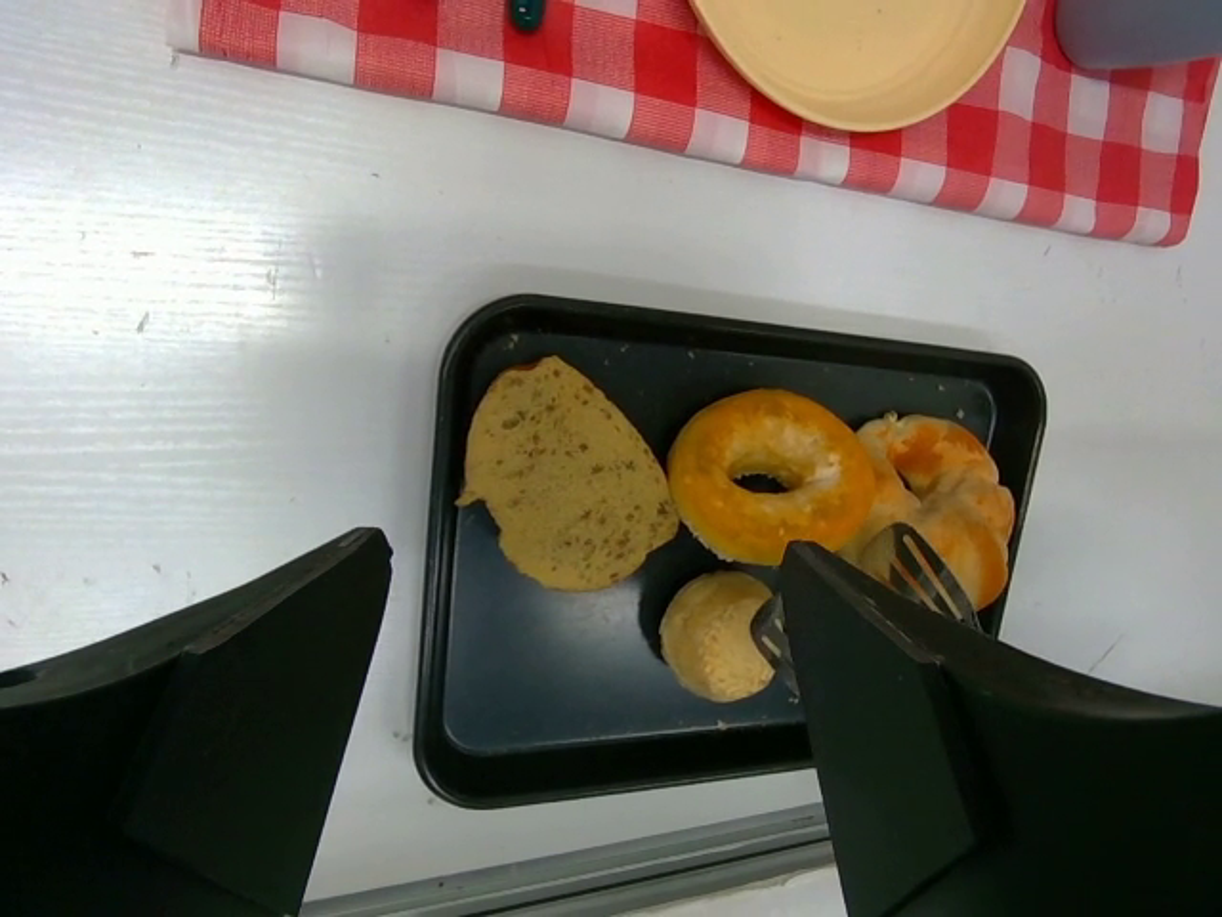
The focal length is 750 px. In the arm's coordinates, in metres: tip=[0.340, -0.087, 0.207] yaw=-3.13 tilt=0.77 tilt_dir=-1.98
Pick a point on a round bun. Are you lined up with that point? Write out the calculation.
Round bun: pixel (766, 430)
Where the gripper would land if lowered straight down: (444, 429)
Error right in the image ≈ 0.145 m
Error up in the image ≈ -0.006 m
Image right, in the arm's axes = (cos(yaw), sin(yaw)) = (cos(-3.13), sin(-3.13)) = (-1.000, -0.012)
Image up, in the arm's axes = (-sin(yaw), cos(yaw)) = (0.012, -1.000)
Move = error right × image right + error up × image up = 0.145 × (-1.000, -0.012) + (-0.006) × (0.012, -1.000) = (-0.145, 0.004) m
Target = tip + move = (0.340, -0.087) + (-0.145, 0.004) = (0.195, -0.083) m
Distance to move = √((-0.145)² + 0.004²) = 0.145 m
Lined up (within 0.02 m)? 0.145 ≥ 0.02, so no
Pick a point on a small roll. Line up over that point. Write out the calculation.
Small roll: pixel (711, 654)
Where the gripper would land if lowered straight down: (444, 429)
Error right in the image ≈ 0.121 m
Error up in the image ≈ -0.113 m
Image right, in the arm's axes = (cos(yaw), sin(yaw)) = (cos(-3.13), sin(-3.13)) = (-1.000, -0.012)
Image up, in the arm's axes = (-sin(yaw), cos(yaw)) = (0.012, -1.000)
Move = error right × image right + error up × image up = 0.121 × (-1.000, -0.012) + (-0.113) × (0.012, -1.000) = (-0.122, 0.112) m
Target = tip + move = (0.340, -0.087) + (-0.122, 0.112) = (0.218, 0.025) m
Distance to move = √((-0.122)² + 0.112²) = 0.166 m
Lined up already (within 0.02 m)? 0.166 ≥ 0.02, so no
